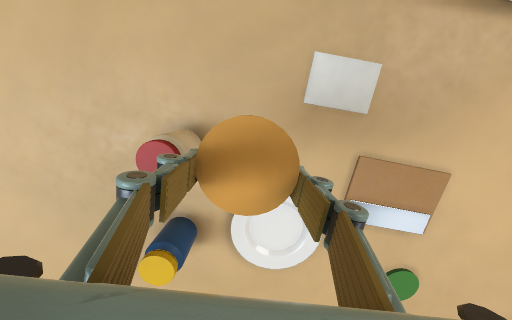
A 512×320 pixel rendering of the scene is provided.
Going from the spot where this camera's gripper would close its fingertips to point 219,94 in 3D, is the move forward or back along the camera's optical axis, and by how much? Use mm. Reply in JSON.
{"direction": "forward", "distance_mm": 211}

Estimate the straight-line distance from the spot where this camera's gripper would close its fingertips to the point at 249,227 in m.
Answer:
0.320

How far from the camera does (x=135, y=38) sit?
0.384 m

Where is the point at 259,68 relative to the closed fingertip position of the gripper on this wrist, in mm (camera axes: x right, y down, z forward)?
(17, -203, 198)

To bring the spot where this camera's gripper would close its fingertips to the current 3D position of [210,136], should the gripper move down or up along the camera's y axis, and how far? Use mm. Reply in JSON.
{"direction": "up", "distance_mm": 39}

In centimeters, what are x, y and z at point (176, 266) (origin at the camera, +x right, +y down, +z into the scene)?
(-15.2, 20.4, 37.4)

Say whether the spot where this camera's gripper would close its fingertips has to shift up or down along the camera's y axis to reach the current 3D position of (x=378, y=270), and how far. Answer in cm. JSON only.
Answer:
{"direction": "down", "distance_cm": 2.5}

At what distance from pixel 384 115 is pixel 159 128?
1.602 ft

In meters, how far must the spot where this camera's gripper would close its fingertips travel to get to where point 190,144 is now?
0.206

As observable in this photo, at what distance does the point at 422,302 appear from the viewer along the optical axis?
0.545 m

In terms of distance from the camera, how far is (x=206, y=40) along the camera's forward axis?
38.5 cm

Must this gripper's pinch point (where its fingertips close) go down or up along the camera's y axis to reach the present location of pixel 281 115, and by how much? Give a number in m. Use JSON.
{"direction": "up", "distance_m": 0.113}

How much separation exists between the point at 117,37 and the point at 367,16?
0.487 meters

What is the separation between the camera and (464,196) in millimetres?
466

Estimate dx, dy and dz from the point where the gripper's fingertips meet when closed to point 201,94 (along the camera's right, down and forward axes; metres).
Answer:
(-0.104, -0.155, 0.211)

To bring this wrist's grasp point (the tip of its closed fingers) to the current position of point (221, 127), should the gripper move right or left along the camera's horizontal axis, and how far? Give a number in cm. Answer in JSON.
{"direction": "left", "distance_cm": 2.1}

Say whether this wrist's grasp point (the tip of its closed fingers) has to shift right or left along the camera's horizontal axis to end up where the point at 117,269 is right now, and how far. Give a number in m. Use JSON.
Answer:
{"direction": "left", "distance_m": 0.035}

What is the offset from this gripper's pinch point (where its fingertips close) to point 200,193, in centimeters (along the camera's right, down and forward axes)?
(-12.2, 6.3, 26.6)

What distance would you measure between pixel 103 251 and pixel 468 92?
2.049 feet

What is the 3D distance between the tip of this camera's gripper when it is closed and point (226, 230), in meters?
0.338
